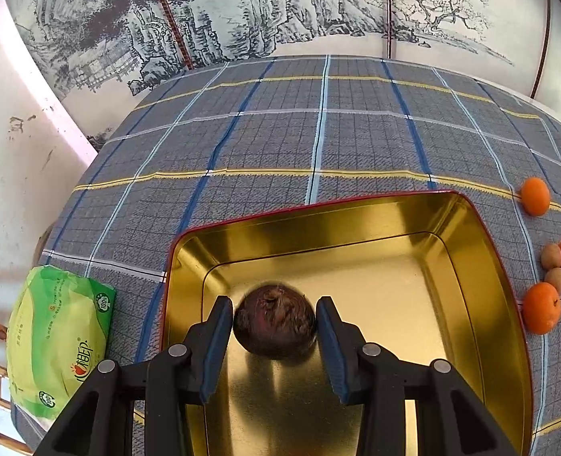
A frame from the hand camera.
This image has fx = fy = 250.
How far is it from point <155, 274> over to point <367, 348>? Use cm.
The estimated distance from point <367, 348> to point <155, 274> is 16.4 cm.
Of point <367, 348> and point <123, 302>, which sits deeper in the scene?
Between point <123, 302> and point <367, 348>, the one that lies farther from the camera is point <123, 302>.
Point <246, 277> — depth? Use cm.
The camera is separated from point <246, 277> by 16.3 cm.
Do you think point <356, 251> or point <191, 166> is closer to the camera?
Comparing how far point <356, 251> and point <191, 166> are from the camera, the nearer is point <356, 251>.
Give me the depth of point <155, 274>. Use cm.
The depth of point <155, 274> is 17.5 cm.
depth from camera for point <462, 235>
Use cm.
Relative to the camera, point <462, 235> sits at a depth of 12.4 cm.
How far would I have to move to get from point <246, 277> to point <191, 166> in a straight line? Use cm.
Straight-line distance, point <246, 277> to point <191, 166>: 14.3 cm.
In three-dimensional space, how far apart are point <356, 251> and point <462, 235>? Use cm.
In the real scene, point <356, 251> and point <462, 235> are separated by 7.3 cm, point to point.
